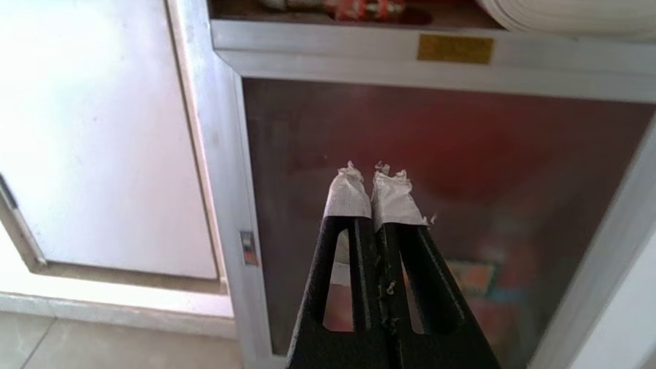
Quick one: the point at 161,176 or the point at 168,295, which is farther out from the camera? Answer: the point at 168,295
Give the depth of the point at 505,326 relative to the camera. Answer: 35.4in
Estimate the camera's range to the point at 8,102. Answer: 39.3in
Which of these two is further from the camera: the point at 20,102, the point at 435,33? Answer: the point at 20,102
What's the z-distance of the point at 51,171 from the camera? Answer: 43.3in
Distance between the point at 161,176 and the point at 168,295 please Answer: 15.5in
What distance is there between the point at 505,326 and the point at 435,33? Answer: 23.5in
